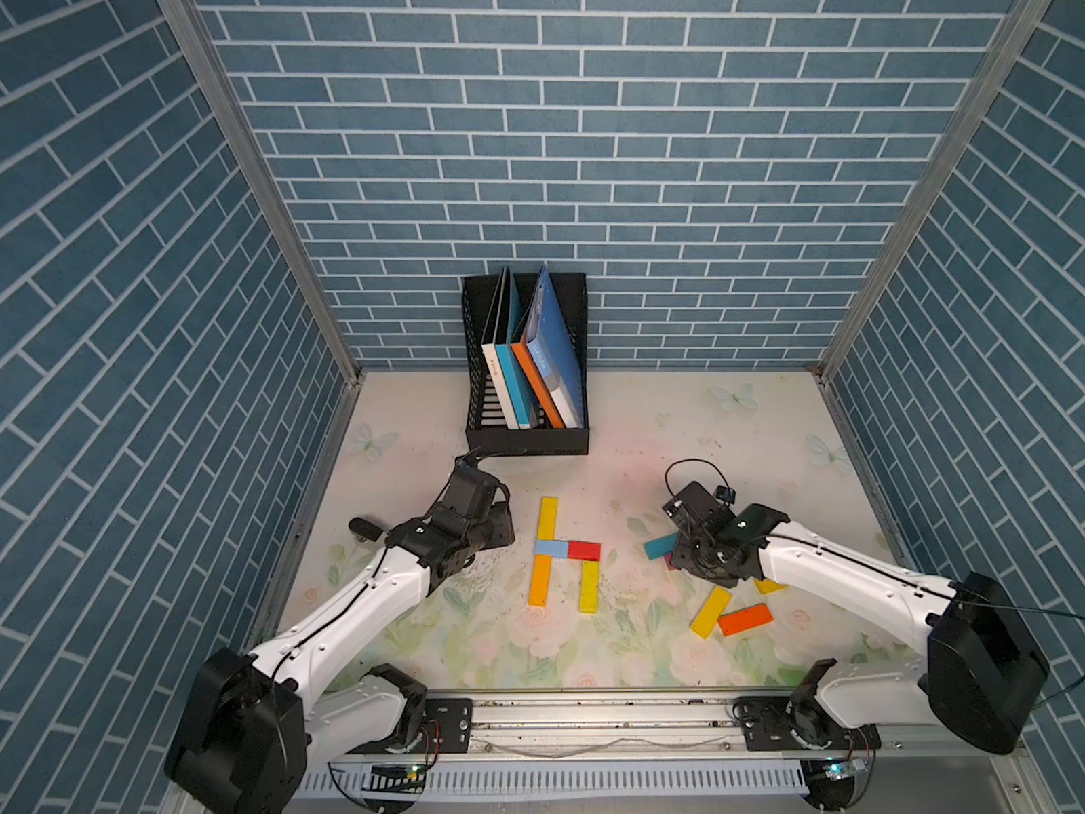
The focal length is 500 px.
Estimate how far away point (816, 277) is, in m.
1.075
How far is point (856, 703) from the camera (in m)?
0.593
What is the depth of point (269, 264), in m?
0.951
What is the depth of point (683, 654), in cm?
82.6
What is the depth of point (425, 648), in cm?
83.2
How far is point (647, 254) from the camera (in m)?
1.030
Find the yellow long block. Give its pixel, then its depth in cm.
(546, 530), 95.9 cm
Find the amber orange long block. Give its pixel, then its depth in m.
(540, 582), 0.897 m
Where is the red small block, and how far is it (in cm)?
(578, 550), 93.7 cm
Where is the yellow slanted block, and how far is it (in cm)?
(704, 624), 85.2 cm
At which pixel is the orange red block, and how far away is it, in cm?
(732, 623), 86.0 cm
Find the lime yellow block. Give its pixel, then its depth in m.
(591, 570), 0.907 m
